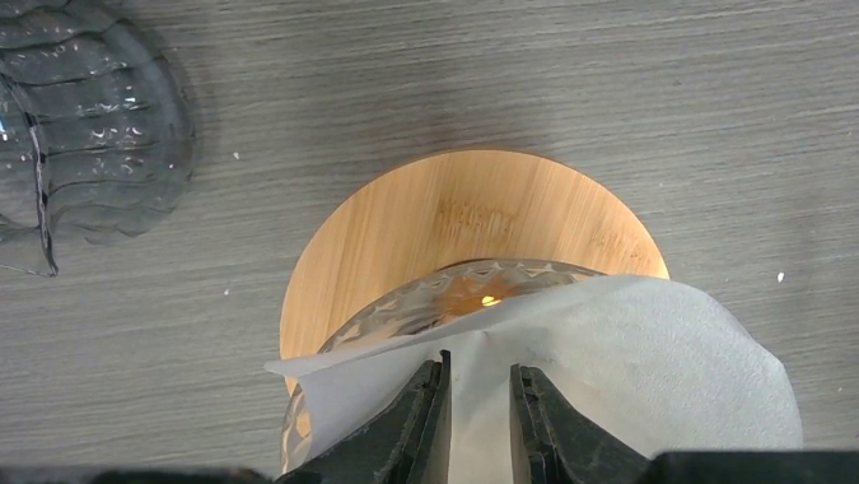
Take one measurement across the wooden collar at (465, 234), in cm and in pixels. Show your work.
Real size: about 9.3 cm
Opposite edges: (293, 271), (620, 201)
Size in pixels = sqrt((620 - 293)^2 + (271 - 201)^2) = 334 px
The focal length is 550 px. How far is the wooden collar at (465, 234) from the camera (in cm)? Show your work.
Depth = focal length * real size / size in pixels = 550 * 9.3 / 334 = 15.3 cm
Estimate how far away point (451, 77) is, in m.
0.269
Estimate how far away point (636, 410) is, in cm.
13.1
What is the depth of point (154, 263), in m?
0.287
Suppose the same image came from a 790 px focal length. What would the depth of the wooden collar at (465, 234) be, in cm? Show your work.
Depth = focal length * real size / size in pixels = 790 * 9.3 / 334 = 22.0 cm
